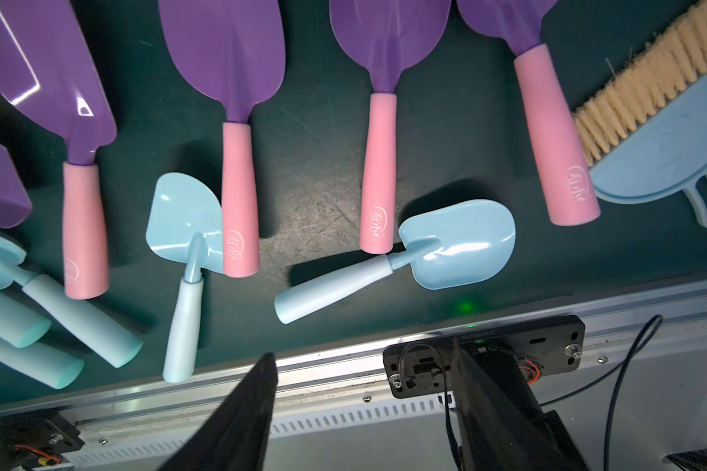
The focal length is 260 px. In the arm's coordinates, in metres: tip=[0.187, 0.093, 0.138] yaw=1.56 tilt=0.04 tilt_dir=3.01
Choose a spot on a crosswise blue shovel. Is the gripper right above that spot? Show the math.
Crosswise blue shovel: pixel (458, 244)
Where the gripper would land: (359, 231)
Error right in the picture: about 0.080 m
Error up in the picture: about -0.016 m
Picture right, in the arm's axes = (cos(yaw), sin(yaw)) = (cos(1.56), sin(1.56)) = (0.011, 1.000)
Picture up, in the arm's axes = (-sin(yaw), cos(yaw)) = (-1.000, 0.011)
Move = error right * picture right + error up * picture up = 0.080 * (0.011, 1.000) + (-0.016) * (-1.000, 0.011) = (0.017, 0.080) m
New position = tip + move = (0.187, 0.093) + (0.017, 0.080) = (0.204, 0.173) m
Length of the move = sqrt(0.017^2 + 0.080^2) = 0.082 m
Lined up (within 0.02 m)? 0.082 >= 0.02, so no
